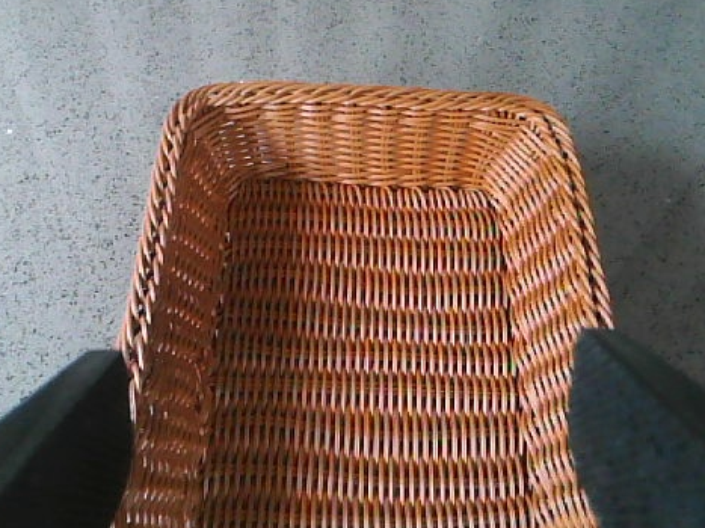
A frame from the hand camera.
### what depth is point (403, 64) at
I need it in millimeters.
556

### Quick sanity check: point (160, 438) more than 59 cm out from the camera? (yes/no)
no

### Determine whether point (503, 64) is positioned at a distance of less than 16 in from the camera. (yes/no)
no

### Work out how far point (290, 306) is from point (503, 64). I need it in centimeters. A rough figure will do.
27

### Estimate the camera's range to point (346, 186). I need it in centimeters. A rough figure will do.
48

